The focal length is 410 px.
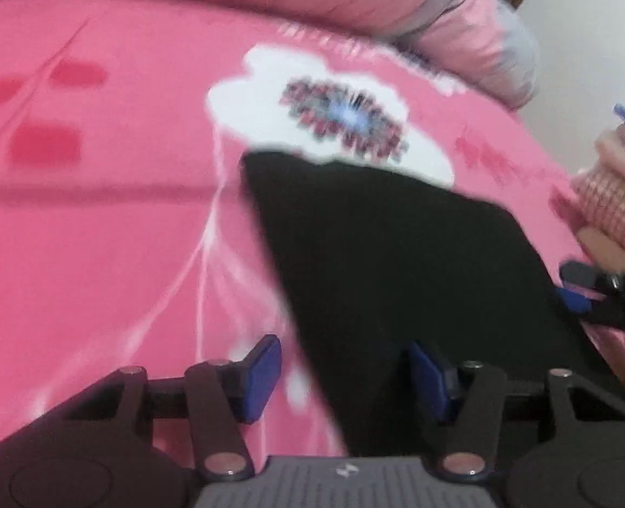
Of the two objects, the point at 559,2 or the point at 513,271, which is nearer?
the point at 513,271

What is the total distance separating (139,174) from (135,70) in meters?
0.123

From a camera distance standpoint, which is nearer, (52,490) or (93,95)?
(52,490)

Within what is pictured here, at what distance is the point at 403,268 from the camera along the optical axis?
201mm

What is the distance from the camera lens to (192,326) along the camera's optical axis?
0.149m

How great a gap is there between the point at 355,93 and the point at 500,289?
257mm

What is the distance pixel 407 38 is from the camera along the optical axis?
2.096 ft

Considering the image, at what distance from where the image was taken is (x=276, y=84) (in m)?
0.328

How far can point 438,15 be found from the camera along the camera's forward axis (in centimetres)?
60.5

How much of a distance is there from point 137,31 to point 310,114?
0.178 m

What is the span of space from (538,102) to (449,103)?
1239 mm

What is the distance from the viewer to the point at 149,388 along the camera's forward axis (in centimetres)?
9.2

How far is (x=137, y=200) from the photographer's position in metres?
0.183

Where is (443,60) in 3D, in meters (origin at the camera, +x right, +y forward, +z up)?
(0.244, 0.688, 0.372)

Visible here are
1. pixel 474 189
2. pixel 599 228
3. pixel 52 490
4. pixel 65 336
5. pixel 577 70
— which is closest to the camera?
pixel 52 490

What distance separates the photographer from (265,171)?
0.700 feet

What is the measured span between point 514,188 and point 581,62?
1.356 meters

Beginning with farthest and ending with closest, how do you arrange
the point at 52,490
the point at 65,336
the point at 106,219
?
the point at 106,219 > the point at 65,336 > the point at 52,490

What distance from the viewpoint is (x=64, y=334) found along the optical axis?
122 mm

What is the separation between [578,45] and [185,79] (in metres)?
1.694

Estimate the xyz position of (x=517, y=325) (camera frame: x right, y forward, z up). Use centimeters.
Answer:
(11.7, 21.0, -4.1)

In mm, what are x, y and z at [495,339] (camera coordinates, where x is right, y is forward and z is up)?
(94, 193, -45)
